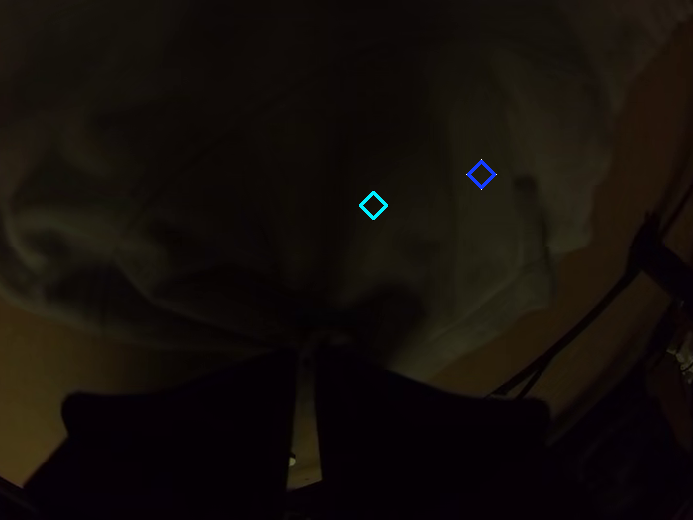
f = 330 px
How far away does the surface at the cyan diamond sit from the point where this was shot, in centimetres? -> 8.9 centimetres
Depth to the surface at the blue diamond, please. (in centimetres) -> 9.3 centimetres
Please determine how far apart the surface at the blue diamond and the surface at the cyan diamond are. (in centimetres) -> 3.6 centimetres
